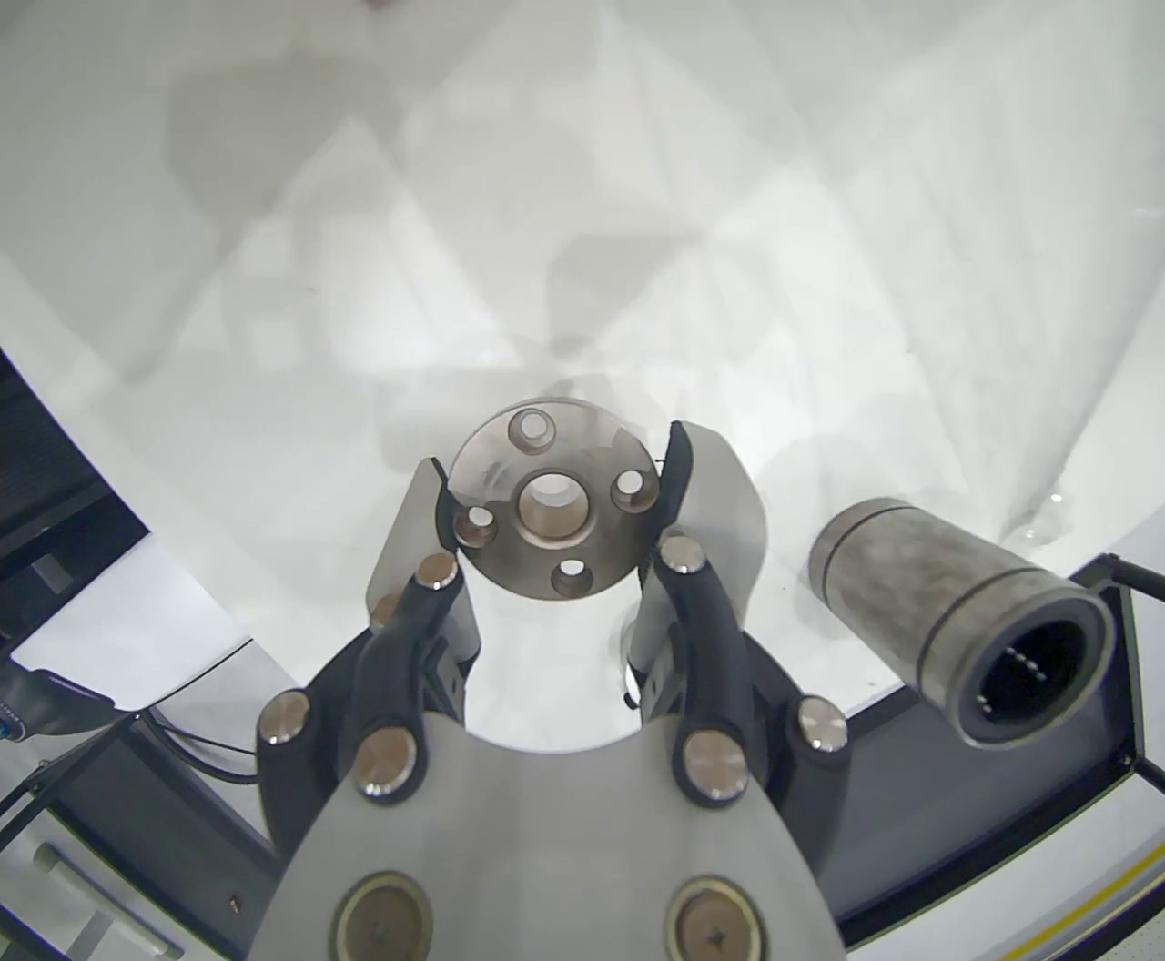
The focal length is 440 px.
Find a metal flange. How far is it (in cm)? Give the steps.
Location: (553, 521)
Endpoints: (553, 398), (553, 599)
Apparent size = 599 − 398 = 201 px
Real size ≈ 5.2 cm
Distance = focal length × real size / apparent size = 440 × 5.2 / 201 = 11.4 cm
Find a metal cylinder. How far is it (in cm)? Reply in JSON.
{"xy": [948, 609], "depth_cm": 11.2}
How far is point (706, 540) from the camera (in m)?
0.093
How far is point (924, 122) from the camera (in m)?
0.130
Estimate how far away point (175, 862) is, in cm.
92.9
